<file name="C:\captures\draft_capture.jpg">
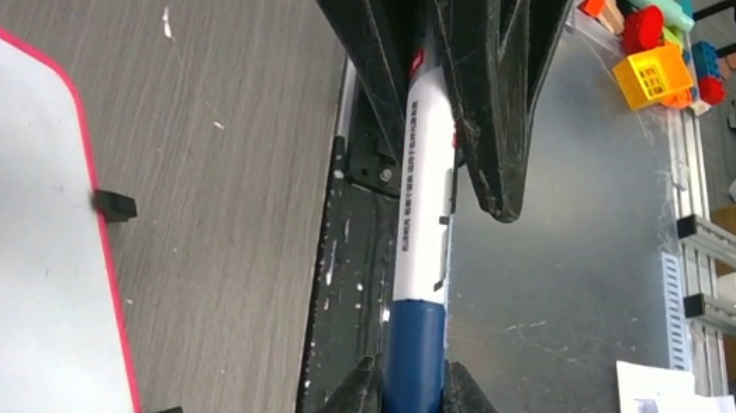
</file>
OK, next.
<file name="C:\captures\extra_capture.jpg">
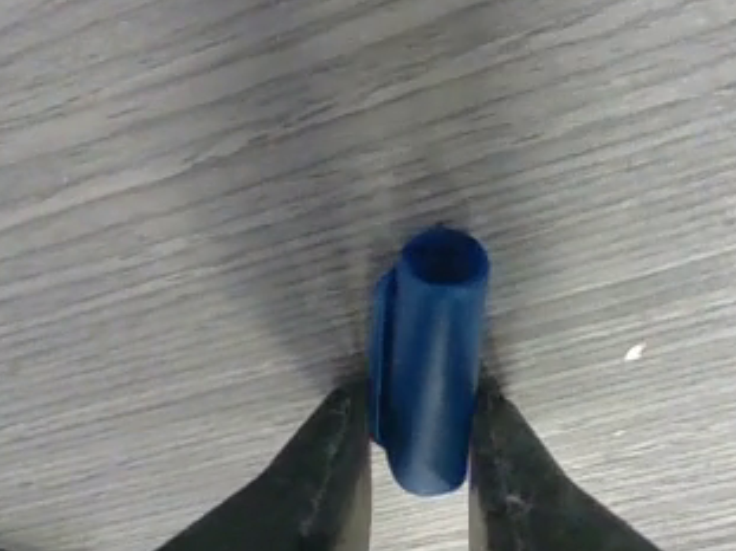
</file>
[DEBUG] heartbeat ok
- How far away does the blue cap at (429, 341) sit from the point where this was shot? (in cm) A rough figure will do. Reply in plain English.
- Close to 13 cm.
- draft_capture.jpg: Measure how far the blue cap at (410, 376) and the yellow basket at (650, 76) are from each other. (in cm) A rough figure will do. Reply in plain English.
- roughly 85 cm
